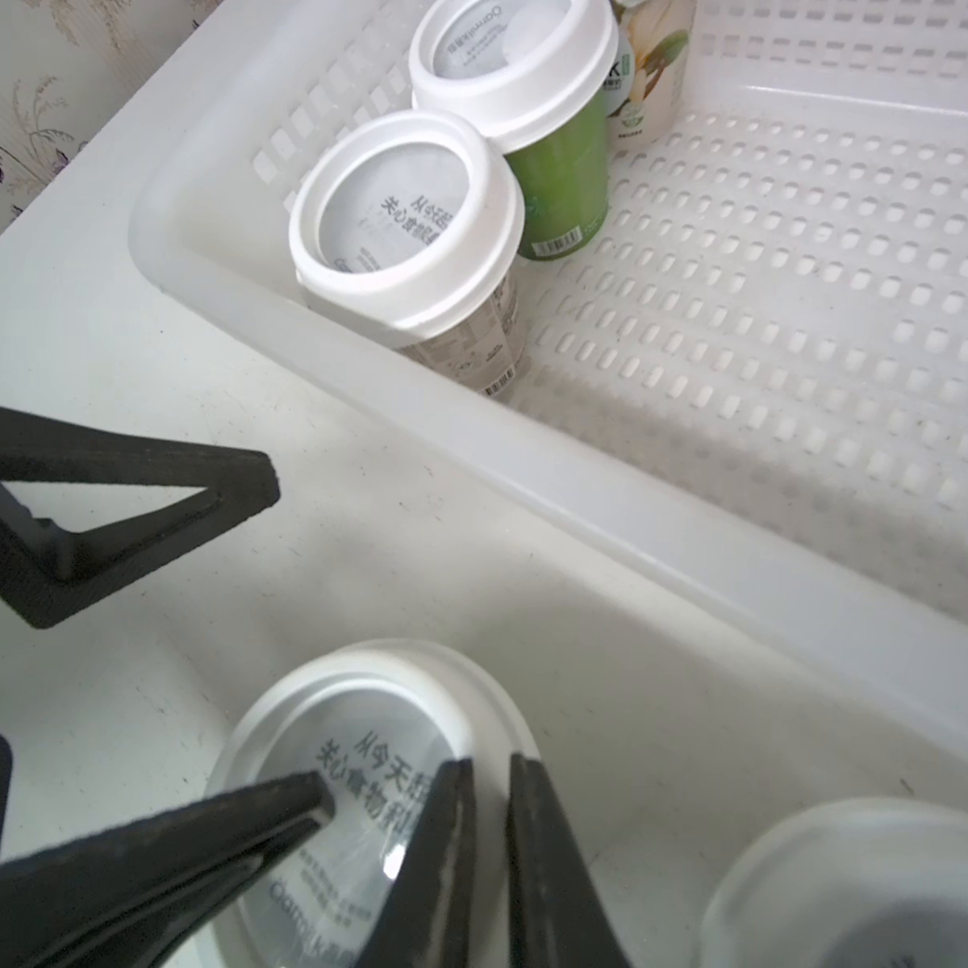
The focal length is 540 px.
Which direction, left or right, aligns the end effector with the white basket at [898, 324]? right
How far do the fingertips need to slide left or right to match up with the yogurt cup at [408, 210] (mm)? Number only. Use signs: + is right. -24
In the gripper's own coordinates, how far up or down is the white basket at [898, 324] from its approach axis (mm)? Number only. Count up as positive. 48
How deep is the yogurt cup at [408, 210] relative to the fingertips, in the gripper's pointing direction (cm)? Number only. 12.4
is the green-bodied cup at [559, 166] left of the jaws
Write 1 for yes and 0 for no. 0
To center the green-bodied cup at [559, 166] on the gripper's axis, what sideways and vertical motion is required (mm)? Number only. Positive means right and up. (27, 95)
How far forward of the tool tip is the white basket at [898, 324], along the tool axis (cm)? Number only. 13.1
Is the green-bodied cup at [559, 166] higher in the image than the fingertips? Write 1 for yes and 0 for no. 1
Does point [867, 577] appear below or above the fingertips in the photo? above
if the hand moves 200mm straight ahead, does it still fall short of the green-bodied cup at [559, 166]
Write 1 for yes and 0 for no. 0
